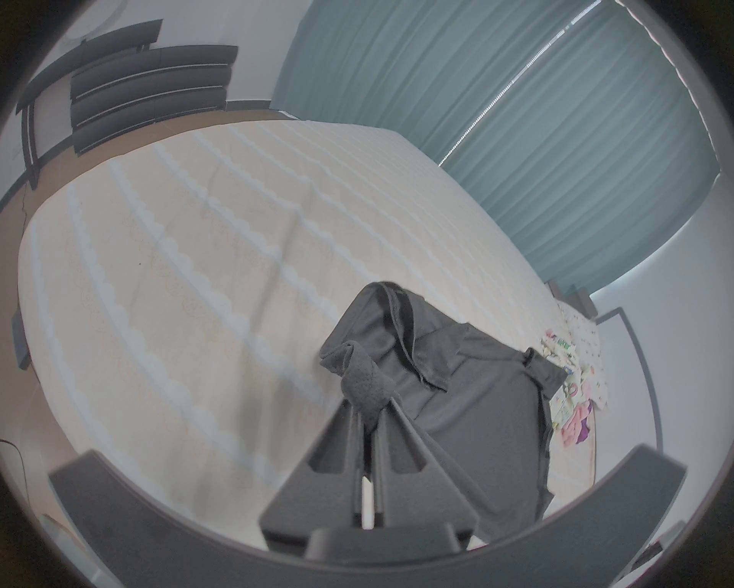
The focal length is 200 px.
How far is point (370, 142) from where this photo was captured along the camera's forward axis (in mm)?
582

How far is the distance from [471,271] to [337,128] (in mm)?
601

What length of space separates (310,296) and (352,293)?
0.166 feet

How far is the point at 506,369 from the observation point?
0.319 metres

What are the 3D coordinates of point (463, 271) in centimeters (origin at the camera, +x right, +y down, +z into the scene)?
(21.6, -5.0, 41.0)

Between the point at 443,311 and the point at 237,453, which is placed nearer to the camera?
the point at 237,453

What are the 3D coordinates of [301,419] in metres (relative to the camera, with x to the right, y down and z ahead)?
(-0.052, 0.102, 0.141)

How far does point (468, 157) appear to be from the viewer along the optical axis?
1.096m

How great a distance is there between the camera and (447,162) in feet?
3.879

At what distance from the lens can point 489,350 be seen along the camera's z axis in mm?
304

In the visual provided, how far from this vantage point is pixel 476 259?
19.29 inches

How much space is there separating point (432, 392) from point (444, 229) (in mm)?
401

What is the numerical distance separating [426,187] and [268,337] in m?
0.646

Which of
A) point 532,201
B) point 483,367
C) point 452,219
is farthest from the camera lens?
point 532,201

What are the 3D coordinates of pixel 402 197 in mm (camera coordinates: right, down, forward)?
(87, -229, 441)

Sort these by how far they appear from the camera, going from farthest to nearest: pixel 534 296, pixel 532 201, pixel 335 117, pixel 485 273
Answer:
1. pixel 335 117
2. pixel 532 201
3. pixel 534 296
4. pixel 485 273

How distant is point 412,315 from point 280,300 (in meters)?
0.133

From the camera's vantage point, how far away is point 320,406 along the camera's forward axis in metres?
0.153

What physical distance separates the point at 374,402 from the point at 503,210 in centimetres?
164.6

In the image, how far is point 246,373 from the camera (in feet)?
0.453

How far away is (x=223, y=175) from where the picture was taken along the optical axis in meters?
0.217

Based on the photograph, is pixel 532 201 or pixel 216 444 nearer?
pixel 216 444

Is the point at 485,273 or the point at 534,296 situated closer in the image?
the point at 485,273
